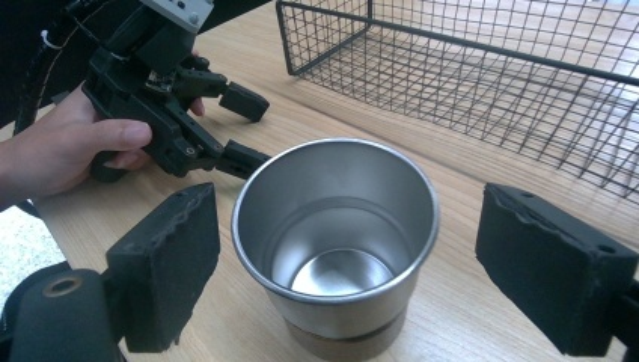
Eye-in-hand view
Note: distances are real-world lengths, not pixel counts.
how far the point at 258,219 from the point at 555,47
37.2 cm
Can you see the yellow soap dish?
no
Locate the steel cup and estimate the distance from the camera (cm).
335,242, 18.6 cm
